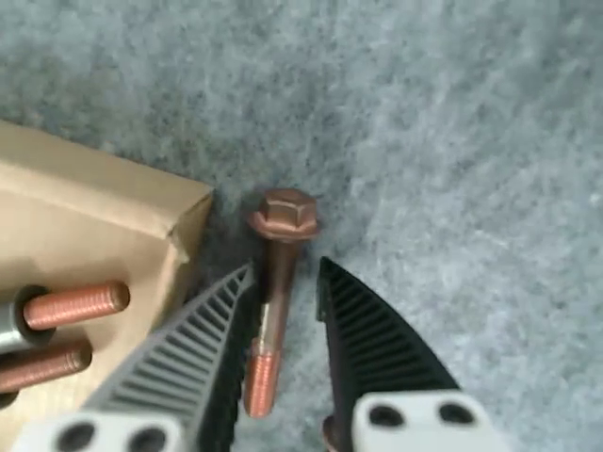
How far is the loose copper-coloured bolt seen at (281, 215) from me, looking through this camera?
10.9 centimeters
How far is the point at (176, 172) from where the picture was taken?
12.8 centimeters
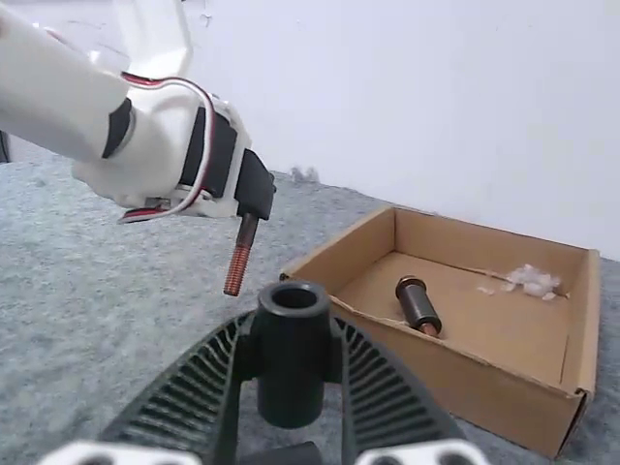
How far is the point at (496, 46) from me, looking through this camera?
41.8 centimeters
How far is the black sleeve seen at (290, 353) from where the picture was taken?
11.0 centimeters
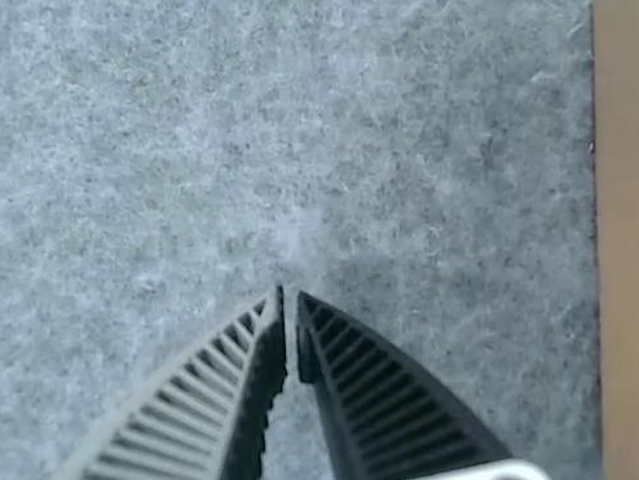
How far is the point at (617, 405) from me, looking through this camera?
14.4 centimeters
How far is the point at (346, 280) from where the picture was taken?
15.9 centimeters
